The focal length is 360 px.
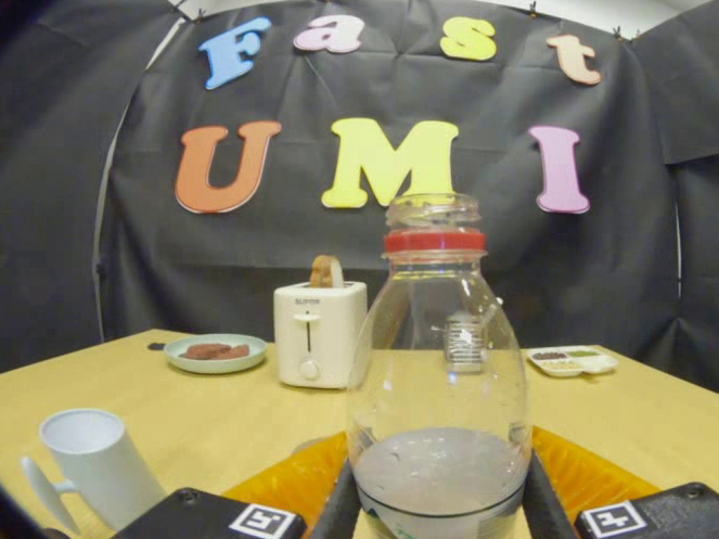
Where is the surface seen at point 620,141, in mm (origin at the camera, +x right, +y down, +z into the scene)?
(779, -486, 821)

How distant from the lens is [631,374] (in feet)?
1.521

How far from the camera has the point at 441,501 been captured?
0.081 m

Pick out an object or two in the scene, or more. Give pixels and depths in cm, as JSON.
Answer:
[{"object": "table", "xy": [689, 430], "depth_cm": 24.3}]

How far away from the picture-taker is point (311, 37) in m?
0.942

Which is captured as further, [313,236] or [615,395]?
[313,236]

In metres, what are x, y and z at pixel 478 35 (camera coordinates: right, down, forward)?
(0.333, -0.916, 0.896)

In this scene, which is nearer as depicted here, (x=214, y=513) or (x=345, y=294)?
(x=214, y=513)

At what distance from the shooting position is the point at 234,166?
90.8 cm

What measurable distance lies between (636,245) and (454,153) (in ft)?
1.972

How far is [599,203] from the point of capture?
812 millimetres

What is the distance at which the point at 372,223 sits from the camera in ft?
2.794

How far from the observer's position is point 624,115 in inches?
32.30

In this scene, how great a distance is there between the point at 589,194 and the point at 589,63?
0.627 metres

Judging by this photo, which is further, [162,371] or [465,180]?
[465,180]

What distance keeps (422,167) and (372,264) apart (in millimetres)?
307

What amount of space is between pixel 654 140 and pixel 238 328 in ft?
4.630

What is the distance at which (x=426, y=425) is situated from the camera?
0.292 feet
